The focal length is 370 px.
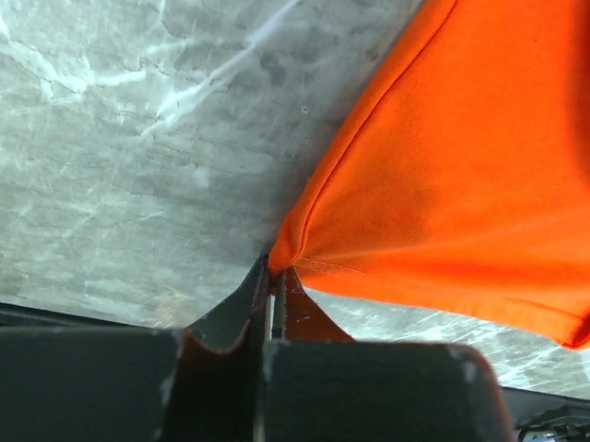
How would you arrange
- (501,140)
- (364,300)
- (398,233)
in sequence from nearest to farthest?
(501,140)
(398,233)
(364,300)

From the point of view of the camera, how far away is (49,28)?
79mm

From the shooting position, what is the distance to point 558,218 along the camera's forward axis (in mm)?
137

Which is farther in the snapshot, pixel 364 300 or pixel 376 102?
pixel 364 300

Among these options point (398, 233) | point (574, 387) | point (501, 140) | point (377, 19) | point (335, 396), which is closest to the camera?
point (335, 396)

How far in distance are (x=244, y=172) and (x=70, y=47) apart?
2.09 inches

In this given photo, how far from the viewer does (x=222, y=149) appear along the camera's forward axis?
0.107 meters

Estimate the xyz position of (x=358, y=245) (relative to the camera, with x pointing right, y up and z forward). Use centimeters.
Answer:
(2.4, -0.9, 13.8)

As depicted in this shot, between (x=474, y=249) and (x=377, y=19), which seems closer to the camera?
(x=377, y=19)

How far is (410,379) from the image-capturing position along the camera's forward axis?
31mm

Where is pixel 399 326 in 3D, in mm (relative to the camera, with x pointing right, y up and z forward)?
(58, -58, 205)

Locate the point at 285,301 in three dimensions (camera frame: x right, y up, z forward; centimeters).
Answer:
(-0.3, -2.1, 9.8)

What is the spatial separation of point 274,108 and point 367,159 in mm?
33

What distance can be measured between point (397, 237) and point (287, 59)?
76mm

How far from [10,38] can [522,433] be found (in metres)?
0.551

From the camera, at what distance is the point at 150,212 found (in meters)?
0.123

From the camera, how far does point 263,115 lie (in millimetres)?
100

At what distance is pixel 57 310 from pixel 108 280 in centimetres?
3.7

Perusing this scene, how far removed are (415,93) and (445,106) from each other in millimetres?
10

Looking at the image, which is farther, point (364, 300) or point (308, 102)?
point (364, 300)

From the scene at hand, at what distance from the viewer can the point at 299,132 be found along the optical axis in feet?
0.344

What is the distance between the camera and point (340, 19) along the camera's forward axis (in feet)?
0.273

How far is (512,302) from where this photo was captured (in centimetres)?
18.6
